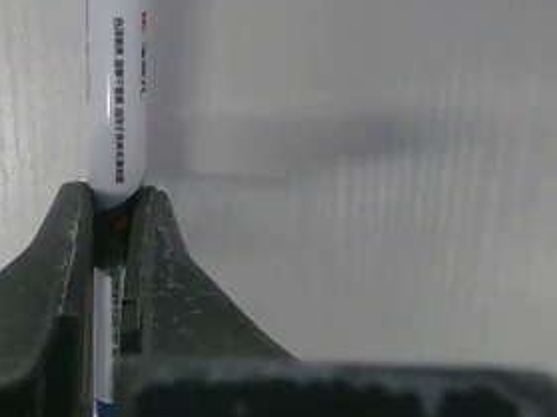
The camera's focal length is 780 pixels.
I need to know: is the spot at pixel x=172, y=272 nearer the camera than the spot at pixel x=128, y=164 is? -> yes
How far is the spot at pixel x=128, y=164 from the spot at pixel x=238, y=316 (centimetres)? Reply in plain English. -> Straight-line distance, the spot at pixel x=128, y=164 to the spot at pixel x=238, y=316: 4.9 cm.
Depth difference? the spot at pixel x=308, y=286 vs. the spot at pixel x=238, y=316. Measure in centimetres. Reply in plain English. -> Along the optical axis, the spot at pixel x=308, y=286 is offset behind the spot at pixel x=238, y=316 by 8.4 cm.
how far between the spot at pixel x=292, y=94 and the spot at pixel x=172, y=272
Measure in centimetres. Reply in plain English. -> The straight-line distance between the spot at pixel x=292, y=94 and the spot at pixel x=172, y=272 is 6.1 cm.
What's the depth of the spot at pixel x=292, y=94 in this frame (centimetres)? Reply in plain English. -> From the lens, the spot at pixel x=292, y=94 is about 15.6 cm away.
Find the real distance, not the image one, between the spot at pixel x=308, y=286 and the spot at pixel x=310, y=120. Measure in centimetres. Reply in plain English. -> Measured in 3D, the distance from the spot at pixel x=308, y=286 to the spot at pixel x=310, y=120 is 4.0 cm.
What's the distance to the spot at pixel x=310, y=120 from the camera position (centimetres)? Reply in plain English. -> Looking through the camera, the spot at pixel x=310, y=120 is about 16.0 cm away.
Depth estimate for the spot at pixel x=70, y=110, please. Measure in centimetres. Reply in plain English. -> From the look of it, the spot at pixel x=70, y=110 is 15.4 cm from the camera.
